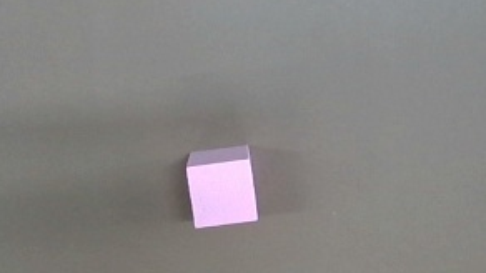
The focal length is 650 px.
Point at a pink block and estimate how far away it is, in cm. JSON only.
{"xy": [220, 172], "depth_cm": 60.4}
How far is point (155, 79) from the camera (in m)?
0.653
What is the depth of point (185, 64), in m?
0.651
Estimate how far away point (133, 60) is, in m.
0.651
